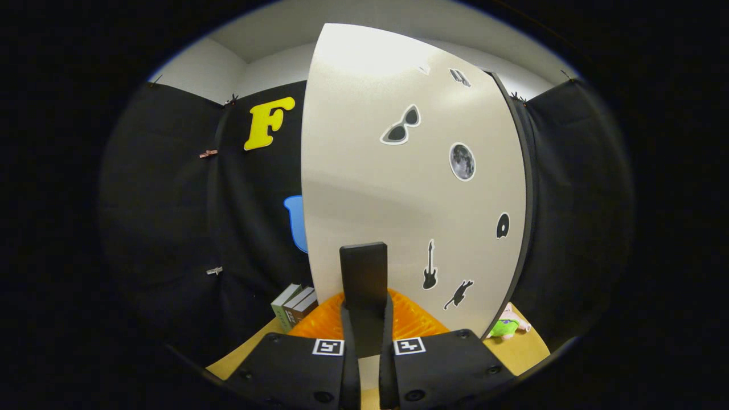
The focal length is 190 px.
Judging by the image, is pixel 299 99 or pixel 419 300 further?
pixel 299 99

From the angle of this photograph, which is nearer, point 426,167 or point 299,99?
point 426,167

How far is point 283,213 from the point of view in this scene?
0.741m

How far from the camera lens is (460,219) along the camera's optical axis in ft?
0.510

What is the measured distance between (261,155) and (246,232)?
1.394ft

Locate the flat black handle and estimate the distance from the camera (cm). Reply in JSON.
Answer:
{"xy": [363, 276], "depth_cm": 11.7}

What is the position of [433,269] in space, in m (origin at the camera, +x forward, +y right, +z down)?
(0.154, 0.057, 0.059)

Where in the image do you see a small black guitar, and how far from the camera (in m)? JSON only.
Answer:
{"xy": [429, 270], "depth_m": 0.153}

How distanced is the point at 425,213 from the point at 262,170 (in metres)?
0.821

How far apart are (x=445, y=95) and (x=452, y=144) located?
0.067 m

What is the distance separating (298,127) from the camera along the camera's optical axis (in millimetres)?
711

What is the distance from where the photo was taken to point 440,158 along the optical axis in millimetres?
147

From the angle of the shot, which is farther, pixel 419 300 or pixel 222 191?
pixel 222 191

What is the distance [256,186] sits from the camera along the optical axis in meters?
0.739

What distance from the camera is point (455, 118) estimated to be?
148 mm

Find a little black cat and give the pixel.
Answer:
(459, 294)

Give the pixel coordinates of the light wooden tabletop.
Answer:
[527, 349]

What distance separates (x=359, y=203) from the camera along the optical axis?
5.41 inches

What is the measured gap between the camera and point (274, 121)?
709 millimetres

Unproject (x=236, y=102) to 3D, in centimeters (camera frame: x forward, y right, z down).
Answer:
(71.8, -82.2, -78.1)

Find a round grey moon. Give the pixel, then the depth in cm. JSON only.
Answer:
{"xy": [462, 162], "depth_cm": 15.2}

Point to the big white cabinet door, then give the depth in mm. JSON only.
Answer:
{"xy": [398, 188], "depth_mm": 143}

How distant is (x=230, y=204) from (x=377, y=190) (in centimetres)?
92.9
